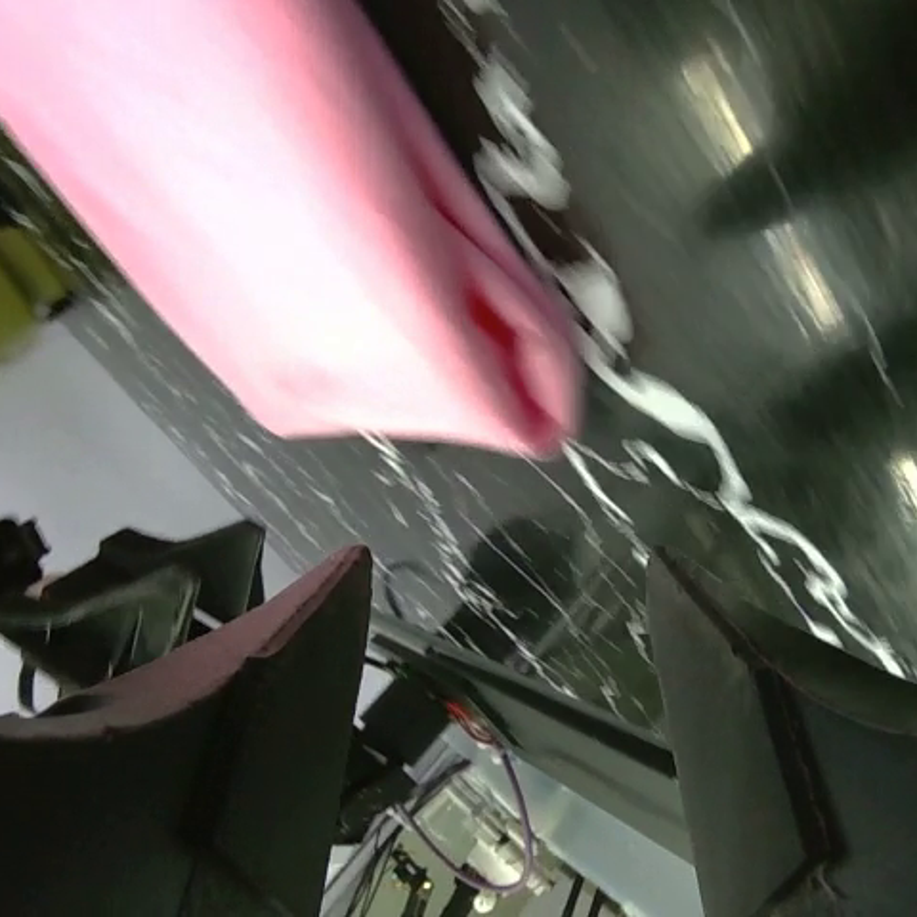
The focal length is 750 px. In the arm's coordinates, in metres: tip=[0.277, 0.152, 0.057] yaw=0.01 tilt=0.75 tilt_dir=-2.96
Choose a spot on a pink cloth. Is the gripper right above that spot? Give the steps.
Pink cloth: at (247, 151)
Spot straight below the gripper: (651, 420)
Offset right in the picture ≈ -0.099 m
Offset up in the picture ≈ 0.037 m
Picture right, in the arm's axes = (cos(yaw), sin(yaw)) = (cos(0.01), sin(0.01)) = (1.000, 0.010)
Picture up, in the arm's axes = (-sin(yaw), cos(yaw)) = (-0.010, 1.000)
Move = offset right × picture right + offset up × picture up = -0.099 × (1.000, 0.010) + 0.037 × (-0.010, 1.000) = (-0.099, 0.036) m
Target = tip + move = (0.277, 0.152) + (-0.099, 0.036) = (0.178, 0.188) m
Distance to move = √((-0.099)² + 0.036²) = 0.105 m
Lined up (within 0.02 m)? 0.105 ≥ 0.02, so no
